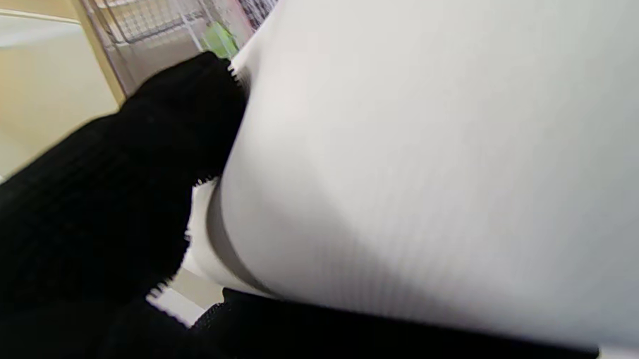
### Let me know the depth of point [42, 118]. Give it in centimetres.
51.0 cm

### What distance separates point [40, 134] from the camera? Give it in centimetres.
50.2 cm

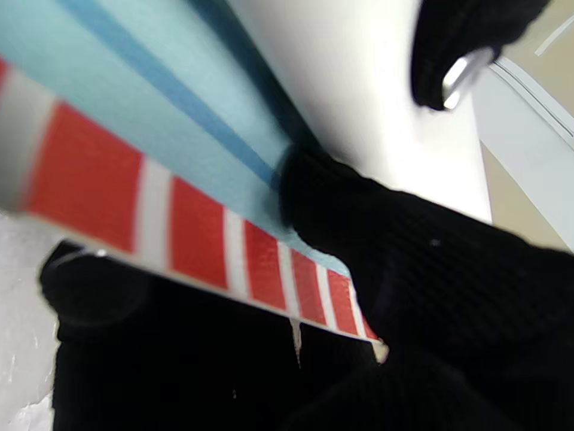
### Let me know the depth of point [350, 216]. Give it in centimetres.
7.4 cm

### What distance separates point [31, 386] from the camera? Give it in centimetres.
18.4 cm

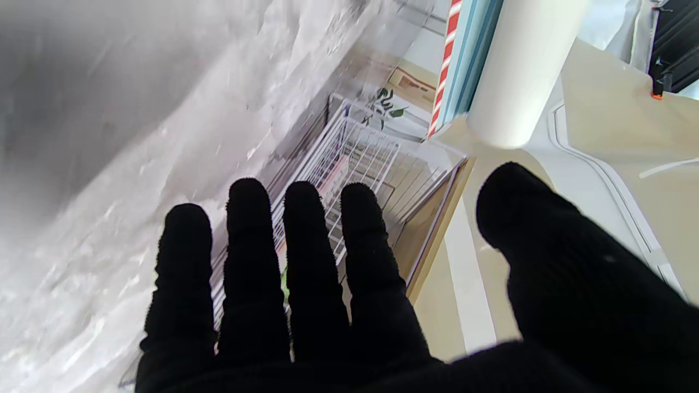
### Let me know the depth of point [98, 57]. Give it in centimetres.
10.5 cm

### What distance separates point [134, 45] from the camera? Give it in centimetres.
11.5 cm

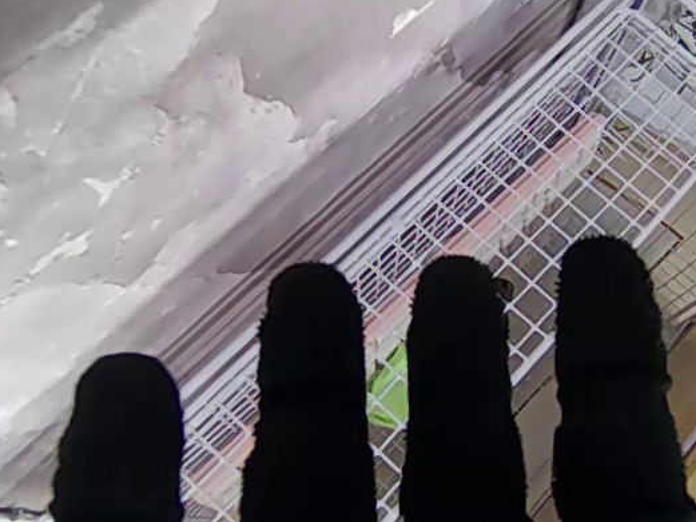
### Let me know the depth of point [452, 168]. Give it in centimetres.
32.5 cm

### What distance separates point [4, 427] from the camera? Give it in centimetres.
26.4 cm

